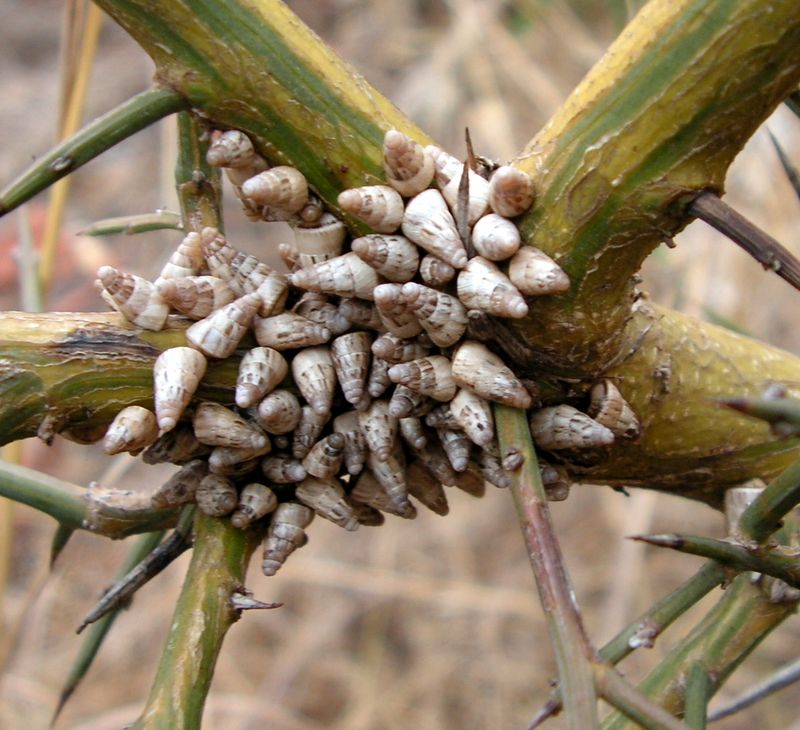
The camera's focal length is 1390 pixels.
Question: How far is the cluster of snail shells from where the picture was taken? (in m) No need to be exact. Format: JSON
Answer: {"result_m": 0.18}

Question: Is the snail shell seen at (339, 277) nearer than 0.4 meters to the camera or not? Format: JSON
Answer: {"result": true}

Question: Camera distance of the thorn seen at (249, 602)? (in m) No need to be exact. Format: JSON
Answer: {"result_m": 0.18}

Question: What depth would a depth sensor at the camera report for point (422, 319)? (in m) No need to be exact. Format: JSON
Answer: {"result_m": 0.17}

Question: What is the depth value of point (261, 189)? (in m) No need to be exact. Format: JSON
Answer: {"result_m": 0.17}

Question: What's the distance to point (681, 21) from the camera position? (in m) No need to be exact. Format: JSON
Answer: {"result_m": 0.16}

